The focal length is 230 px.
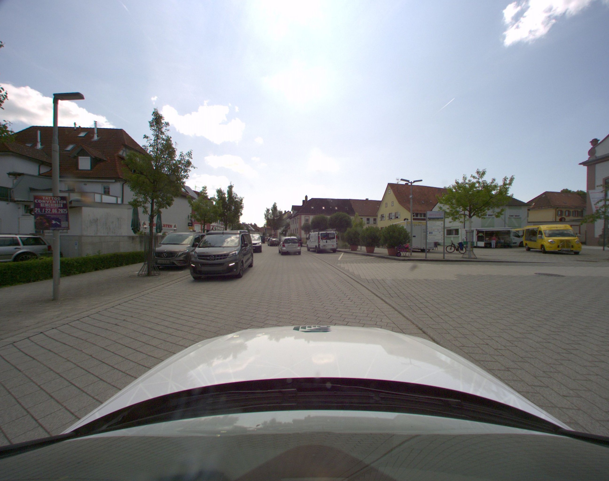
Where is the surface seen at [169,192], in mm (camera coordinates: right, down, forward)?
(-5860, -1937, 9622)

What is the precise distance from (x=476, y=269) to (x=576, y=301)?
197 inches

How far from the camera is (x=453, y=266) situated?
36.8 ft

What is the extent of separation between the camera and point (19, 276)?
24.6ft

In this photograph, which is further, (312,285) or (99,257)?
(99,257)

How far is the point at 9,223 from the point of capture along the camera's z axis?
761 inches

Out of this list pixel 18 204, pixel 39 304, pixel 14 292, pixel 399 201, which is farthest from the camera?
pixel 399 201

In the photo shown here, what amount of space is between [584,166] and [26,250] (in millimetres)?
56381

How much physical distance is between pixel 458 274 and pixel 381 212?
145 ft

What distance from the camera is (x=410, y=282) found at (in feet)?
24.6

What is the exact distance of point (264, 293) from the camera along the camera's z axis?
656cm

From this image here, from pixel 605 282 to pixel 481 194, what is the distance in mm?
7406

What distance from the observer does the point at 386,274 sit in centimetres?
926

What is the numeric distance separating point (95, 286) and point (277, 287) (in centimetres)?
598

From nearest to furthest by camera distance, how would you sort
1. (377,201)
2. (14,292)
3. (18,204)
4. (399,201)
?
(14,292) → (18,204) → (399,201) → (377,201)

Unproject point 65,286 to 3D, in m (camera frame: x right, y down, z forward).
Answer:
(-7.99, 1.53, 7.49)

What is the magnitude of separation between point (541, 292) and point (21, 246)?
20.1 meters

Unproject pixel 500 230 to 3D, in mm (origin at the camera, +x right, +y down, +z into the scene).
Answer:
(24101, -1061, 28702)

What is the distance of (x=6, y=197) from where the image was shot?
19.1m

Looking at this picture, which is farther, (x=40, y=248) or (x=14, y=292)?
(x=40, y=248)

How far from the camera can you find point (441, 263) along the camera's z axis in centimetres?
1223

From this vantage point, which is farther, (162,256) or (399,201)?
(399,201)

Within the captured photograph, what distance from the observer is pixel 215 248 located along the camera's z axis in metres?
9.26
